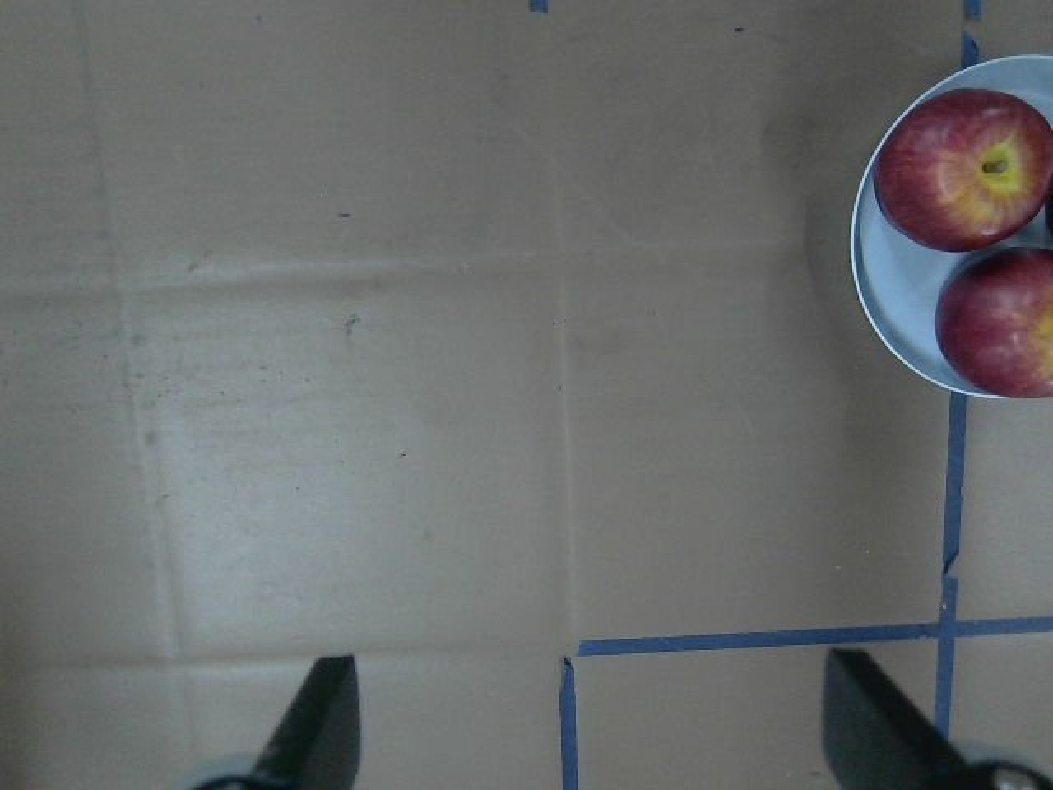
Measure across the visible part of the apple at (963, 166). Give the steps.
Real span ≈ 7.7 cm
Opposite edges: (963, 89), (963, 250)
Apparent span = 250 - 89 = 161 px
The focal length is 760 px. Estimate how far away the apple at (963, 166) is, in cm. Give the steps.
Distance = focal length * real span / apparent span = 760 * 7.7 / 161 = 36.3 cm
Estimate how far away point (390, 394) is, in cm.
44.8
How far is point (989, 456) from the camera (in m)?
0.458
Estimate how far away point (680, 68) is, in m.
0.417
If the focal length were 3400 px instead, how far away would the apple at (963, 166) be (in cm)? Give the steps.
Distance = focal length * real span / apparent span = 3400 * 7.7 / 161 = 162.6 cm
